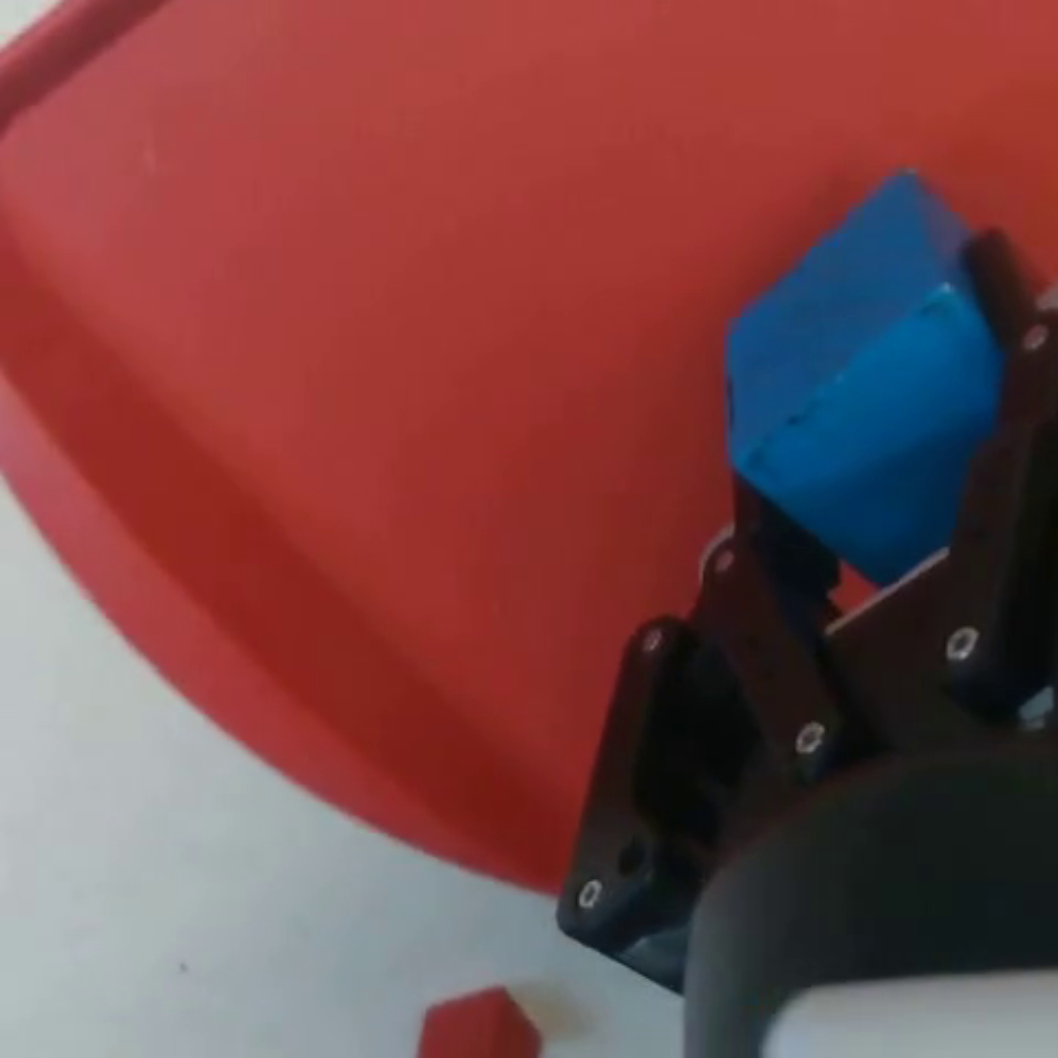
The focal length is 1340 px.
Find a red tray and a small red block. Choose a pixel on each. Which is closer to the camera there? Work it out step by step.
Red tray: at (375, 285), depth ≈ 29.7 cm
Small red block: at (472, 1026), depth ≈ 42.9 cm
Compare the depths: 29.7 < 42.9
Answer: red tray
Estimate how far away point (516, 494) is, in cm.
32.7
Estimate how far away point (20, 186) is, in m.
0.285
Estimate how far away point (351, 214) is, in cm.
28.8
